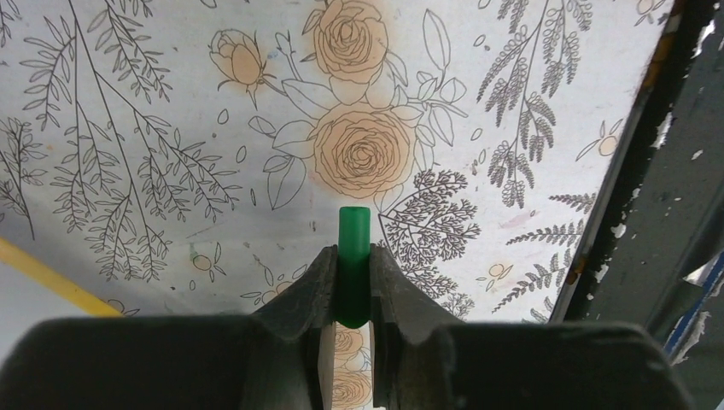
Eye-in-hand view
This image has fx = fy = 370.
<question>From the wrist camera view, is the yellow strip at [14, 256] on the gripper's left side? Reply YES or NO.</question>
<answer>YES</answer>
